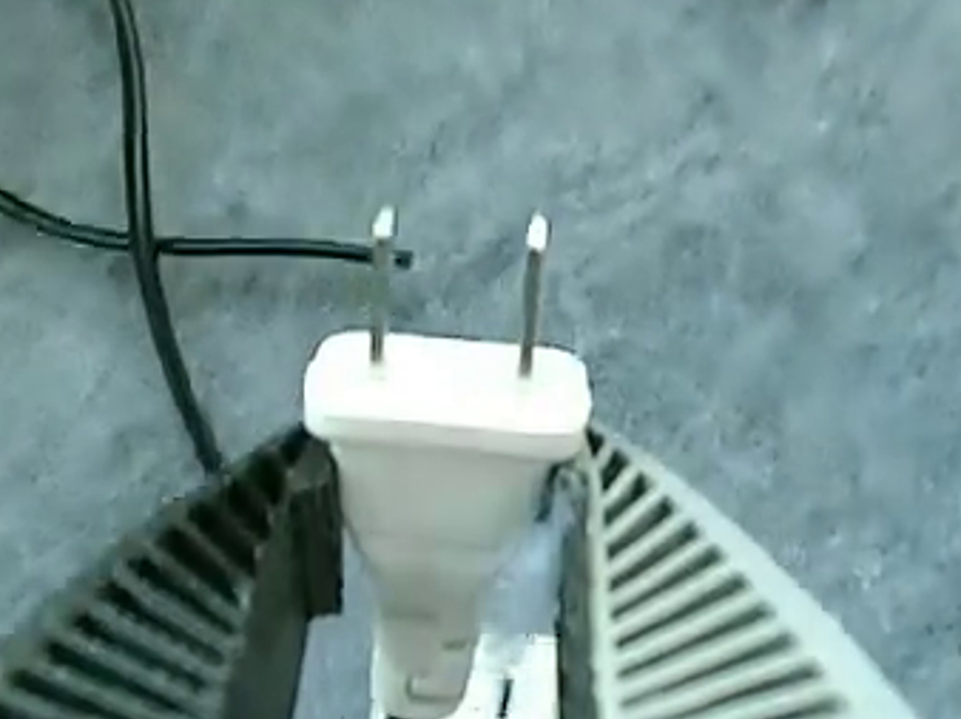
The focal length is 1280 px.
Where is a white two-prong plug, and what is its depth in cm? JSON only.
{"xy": [444, 427], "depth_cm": 12.1}
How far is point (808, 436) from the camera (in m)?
0.230
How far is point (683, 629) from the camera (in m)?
0.098
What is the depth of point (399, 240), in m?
0.253
